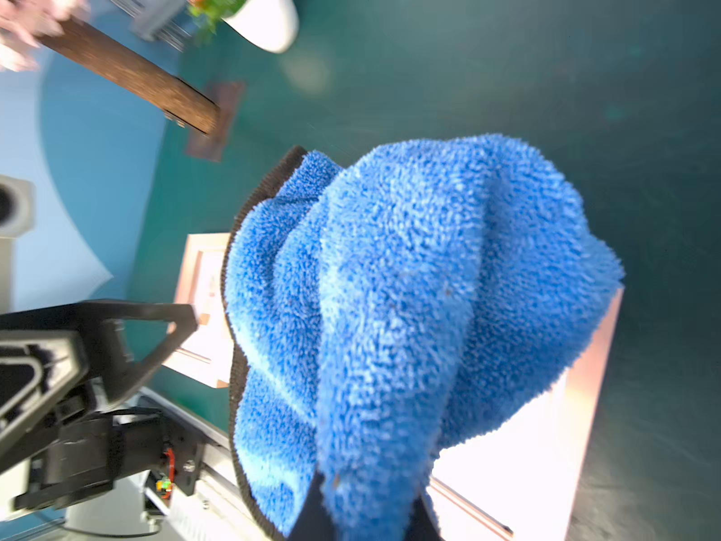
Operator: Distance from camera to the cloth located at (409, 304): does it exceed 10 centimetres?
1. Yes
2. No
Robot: 2.
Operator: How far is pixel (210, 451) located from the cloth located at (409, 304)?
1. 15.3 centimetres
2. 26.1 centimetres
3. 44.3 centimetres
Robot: 3.
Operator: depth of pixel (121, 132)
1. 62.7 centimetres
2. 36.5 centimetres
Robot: 1.
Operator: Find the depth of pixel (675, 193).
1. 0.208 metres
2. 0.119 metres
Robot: 1.
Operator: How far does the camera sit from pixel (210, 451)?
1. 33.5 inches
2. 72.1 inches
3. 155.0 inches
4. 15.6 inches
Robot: 4.
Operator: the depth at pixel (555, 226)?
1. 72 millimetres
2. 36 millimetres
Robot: 1.
